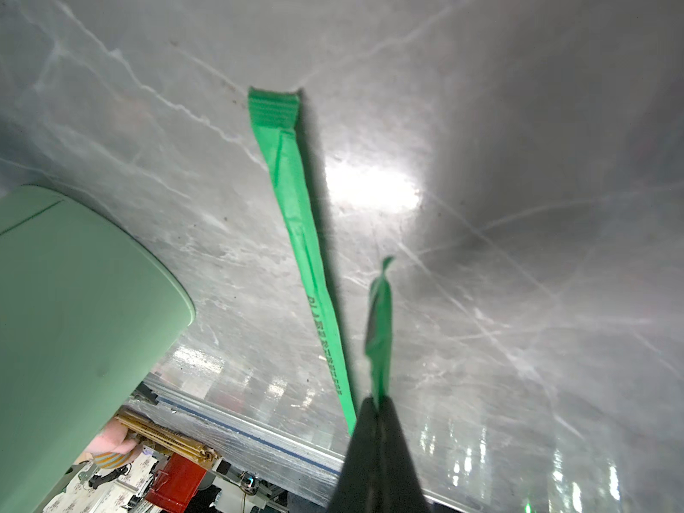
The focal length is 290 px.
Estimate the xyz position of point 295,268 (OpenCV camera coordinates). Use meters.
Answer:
(-0.017, 0.004, 0.115)

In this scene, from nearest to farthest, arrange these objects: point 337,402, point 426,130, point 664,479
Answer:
point 426,130
point 664,479
point 337,402

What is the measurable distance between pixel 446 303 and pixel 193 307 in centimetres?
15.1

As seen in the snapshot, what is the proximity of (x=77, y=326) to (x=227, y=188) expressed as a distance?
9.4 cm

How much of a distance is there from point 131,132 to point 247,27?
0.198 feet

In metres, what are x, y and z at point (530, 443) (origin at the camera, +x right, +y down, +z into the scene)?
(0.098, 0.090, 0.142)

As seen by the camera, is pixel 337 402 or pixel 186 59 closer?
pixel 186 59

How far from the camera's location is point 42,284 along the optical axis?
0.423 ft

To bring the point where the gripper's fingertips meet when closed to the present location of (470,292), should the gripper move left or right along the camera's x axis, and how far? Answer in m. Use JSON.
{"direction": "right", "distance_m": 0.031}

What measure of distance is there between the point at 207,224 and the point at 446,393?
0.131 m

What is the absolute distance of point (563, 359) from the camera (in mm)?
93

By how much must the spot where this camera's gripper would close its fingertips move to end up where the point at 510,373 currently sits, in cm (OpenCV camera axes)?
(5.7, -0.5, 1.4)

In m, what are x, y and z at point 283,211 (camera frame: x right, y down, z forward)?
(-0.017, -0.013, 0.089)

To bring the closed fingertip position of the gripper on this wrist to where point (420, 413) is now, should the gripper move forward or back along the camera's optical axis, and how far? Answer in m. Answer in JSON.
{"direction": "forward", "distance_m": 0.072}

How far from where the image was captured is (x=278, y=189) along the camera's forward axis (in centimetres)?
8.4

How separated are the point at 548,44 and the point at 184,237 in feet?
0.450

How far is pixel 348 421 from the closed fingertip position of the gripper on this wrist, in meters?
0.133

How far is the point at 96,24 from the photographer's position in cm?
7.7

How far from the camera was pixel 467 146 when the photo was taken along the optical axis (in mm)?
61

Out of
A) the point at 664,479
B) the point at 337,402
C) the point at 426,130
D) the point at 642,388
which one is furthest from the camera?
the point at 337,402

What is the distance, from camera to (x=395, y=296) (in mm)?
104

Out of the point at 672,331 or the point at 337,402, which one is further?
the point at 337,402

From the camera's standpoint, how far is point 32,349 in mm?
123

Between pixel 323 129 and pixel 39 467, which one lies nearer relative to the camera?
pixel 323 129

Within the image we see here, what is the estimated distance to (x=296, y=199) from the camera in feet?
0.278

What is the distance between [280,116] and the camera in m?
0.071

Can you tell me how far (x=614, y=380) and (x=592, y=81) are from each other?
0.096 metres
